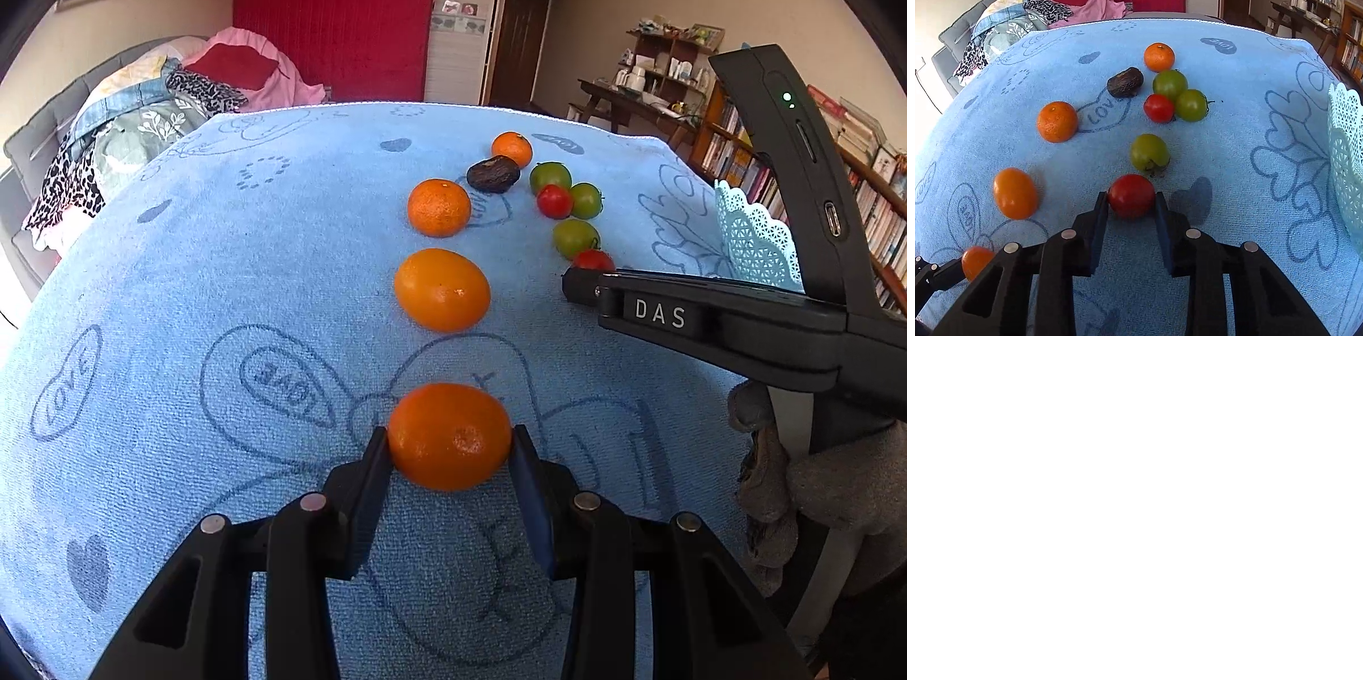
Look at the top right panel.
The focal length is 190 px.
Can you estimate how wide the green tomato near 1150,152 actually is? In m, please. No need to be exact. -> Roughly 0.03 metres.
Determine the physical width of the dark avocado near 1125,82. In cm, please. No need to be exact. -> Approximately 4 centimetres.
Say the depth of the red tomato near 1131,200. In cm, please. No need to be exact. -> That's 11 centimetres.
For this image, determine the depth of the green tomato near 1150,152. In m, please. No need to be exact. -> The camera is 0.13 metres from the green tomato near 1150,152.
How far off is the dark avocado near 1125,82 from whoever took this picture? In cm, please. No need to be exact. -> Its depth is about 18 centimetres.
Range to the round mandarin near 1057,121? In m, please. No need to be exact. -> The camera is 0.16 metres from the round mandarin near 1057,121.
